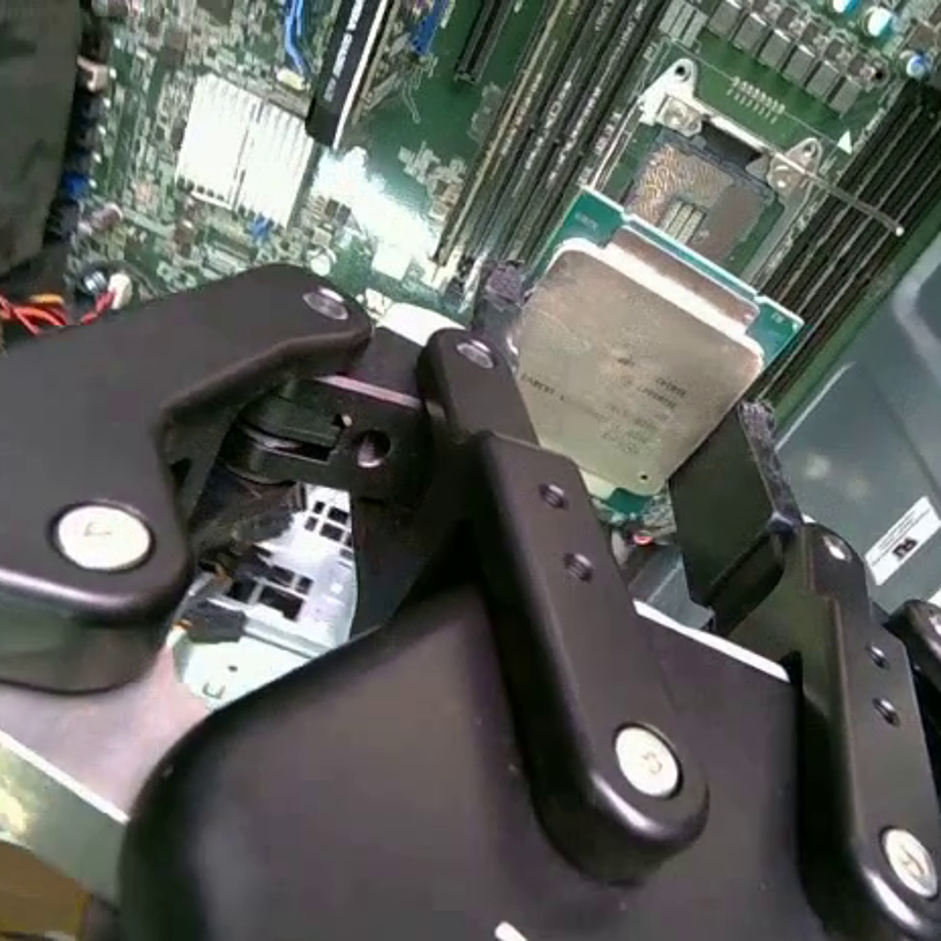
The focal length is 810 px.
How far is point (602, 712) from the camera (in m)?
0.066
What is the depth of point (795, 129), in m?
0.294
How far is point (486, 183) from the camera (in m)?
0.306
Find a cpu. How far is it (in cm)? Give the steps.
Location: (635, 374)
Opposite edges: (526, 289), (724, 414)
Apparent size = √((724 - 526)² + (414 - 289)²) = 234 px
Physical size ≈ 4.3 cm
Depth = focal length · physical size / apparent size = 810 · 4.3 / 234 = 14.9 cm
